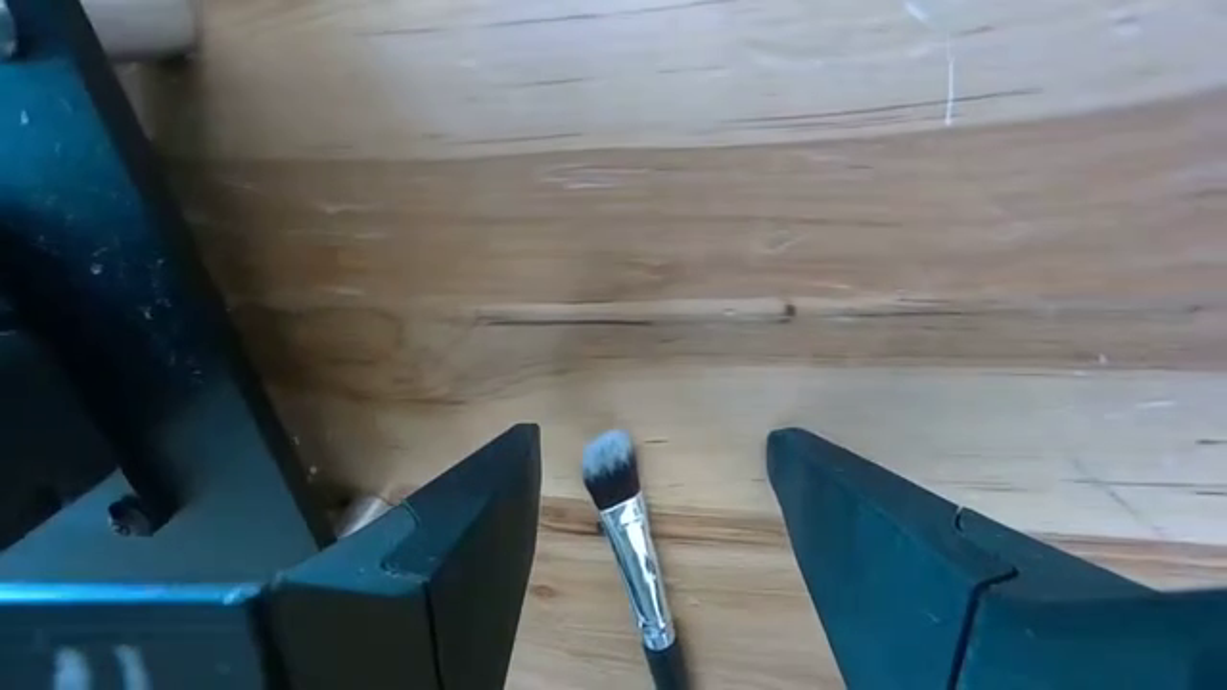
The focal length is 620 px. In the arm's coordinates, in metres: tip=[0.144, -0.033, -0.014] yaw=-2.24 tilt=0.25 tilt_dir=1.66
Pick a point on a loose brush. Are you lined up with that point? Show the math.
Loose brush: pixel (633, 556)
Going straight down, the gripper lands at: (675, 460)
Offset right in the picture ≈ -0.006 m
Offset up in the picture ≈ -0.021 m
Picture right, in the arm's axes = (cos(yaw), sin(yaw)) = (cos(-2.24), sin(-2.24)) = (-0.620, -0.784)
Picture up, in the arm's axes = (-sin(yaw), cos(yaw)) = (0.784, -0.620)
Move = offset right × picture right + offset up × picture up = -0.006 × (-0.620, -0.784) + (-0.021) × (0.784, -0.620) = (-0.013, 0.018) m
Target = tip + move = (0.144, -0.033) + (-0.013, 0.018) = (0.131, -0.015) m
Distance to move = √((-0.013)² + 0.018²) = 0.022 m
Lined up (within 0.02 m)? 0.022 ≥ 0.02, so no
